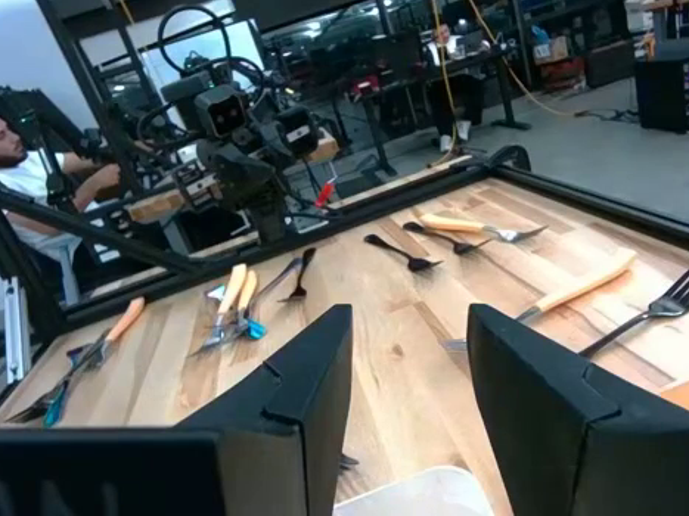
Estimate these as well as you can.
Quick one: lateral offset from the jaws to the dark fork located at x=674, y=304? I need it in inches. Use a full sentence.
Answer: The side offset from the fingertips to the dark fork located at x=674, y=304 works out to 8.0 in right.
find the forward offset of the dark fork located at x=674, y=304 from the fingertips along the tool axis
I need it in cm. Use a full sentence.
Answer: Looking down the gripper's axis, the fingertips are behind the dark fork located at x=674, y=304 by 20.9 cm.
